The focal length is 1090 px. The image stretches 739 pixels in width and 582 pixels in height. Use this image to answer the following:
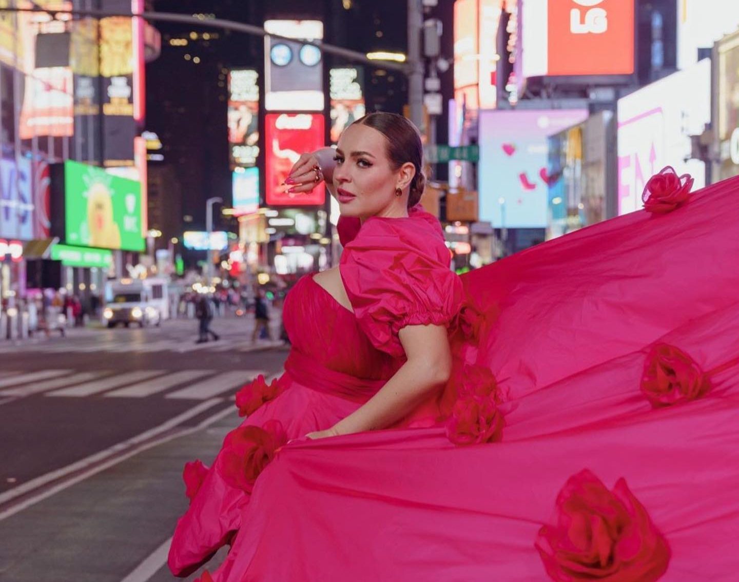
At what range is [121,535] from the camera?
22.0 ft

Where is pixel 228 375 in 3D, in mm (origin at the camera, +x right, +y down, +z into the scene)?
(-2554, 1534, 19656)

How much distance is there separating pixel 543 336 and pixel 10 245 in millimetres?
39625

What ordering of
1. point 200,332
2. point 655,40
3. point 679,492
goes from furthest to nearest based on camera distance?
point 655,40 → point 200,332 → point 679,492

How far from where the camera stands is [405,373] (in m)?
2.61

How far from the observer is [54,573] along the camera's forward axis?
5812mm

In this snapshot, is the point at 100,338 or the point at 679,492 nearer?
the point at 679,492

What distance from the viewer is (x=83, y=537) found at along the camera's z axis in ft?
21.8

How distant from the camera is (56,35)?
2180 inches

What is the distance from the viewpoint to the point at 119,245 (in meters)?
68.0

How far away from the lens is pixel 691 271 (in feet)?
8.67

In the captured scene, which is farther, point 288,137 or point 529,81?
point 288,137

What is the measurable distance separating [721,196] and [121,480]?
682 cm

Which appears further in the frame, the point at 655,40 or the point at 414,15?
the point at 655,40

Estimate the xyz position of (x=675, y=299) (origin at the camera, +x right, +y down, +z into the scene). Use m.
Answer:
(0.74, 0.02, 2.62)

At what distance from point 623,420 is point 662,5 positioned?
60.8 meters

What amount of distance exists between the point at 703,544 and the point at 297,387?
1284 mm

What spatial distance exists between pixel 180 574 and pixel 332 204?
73781mm

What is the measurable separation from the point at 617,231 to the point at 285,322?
3.08 feet

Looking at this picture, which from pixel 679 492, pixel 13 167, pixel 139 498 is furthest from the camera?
pixel 13 167

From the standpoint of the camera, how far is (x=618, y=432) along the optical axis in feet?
7.36

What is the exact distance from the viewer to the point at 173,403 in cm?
1499

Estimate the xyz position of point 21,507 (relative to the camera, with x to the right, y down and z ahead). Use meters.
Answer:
(-2.45, 1.53, 7.68)
